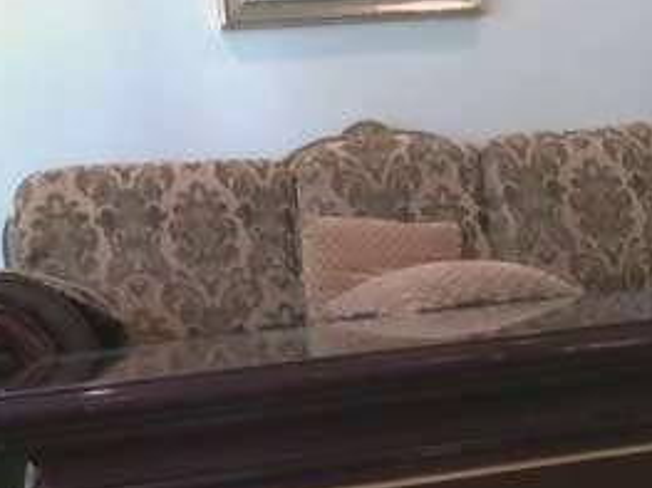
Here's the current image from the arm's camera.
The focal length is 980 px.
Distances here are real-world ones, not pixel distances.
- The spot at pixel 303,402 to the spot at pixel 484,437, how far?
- about 0.15 m
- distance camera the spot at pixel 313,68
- about 3.00 m
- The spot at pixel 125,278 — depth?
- about 2.49 m
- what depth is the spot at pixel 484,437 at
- about 0.77 m
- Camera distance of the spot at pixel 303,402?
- about 0.72 m
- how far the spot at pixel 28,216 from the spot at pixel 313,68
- about 0.99 m
